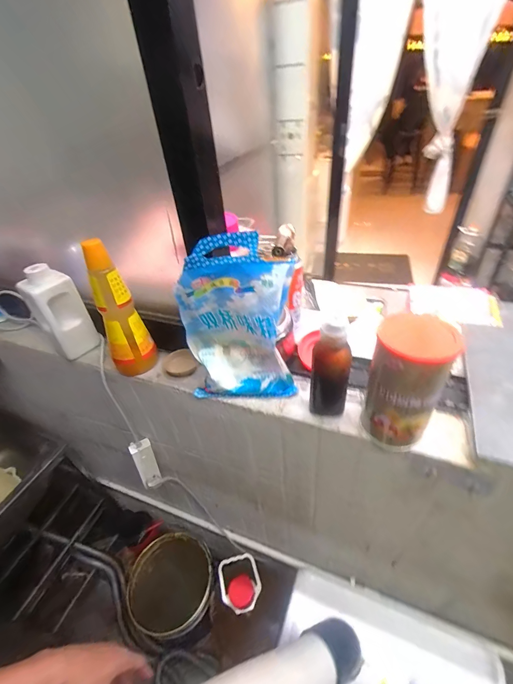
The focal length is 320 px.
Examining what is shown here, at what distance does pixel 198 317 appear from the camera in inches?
20.93

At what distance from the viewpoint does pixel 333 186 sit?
2482mm

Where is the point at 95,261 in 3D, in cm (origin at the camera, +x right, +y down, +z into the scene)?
(-29.5, -14.8, 58.3)

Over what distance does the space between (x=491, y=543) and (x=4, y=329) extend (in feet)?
4.02

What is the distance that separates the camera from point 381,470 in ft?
1.79

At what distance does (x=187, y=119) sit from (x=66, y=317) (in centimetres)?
49.5

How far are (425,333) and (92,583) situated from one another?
5.992 ft

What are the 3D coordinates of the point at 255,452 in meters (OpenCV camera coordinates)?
(-0.002, 0.238, 0.688)

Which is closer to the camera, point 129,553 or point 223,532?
point 223,532

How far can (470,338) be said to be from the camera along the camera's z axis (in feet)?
2.02

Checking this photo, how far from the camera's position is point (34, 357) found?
2.852ft

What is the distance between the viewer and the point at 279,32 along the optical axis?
1956 millimetres

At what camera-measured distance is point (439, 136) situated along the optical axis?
212.5 centimetres

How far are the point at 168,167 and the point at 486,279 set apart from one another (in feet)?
8.06

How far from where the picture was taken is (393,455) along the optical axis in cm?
50.5

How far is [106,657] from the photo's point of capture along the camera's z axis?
0.47m

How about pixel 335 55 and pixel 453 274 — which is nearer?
pixel 335 55

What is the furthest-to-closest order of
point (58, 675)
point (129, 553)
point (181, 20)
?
point (129, 553) > point (58, 675) > point (181, 20)

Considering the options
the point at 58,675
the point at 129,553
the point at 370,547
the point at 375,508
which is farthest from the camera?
the point at 129,553

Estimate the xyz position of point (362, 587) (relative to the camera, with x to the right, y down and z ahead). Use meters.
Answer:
(0.306, 0.704, 0.912)

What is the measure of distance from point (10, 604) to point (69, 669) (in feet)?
4.17

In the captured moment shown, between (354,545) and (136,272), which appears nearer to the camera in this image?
(354,545)

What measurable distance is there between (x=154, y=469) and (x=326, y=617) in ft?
1.93
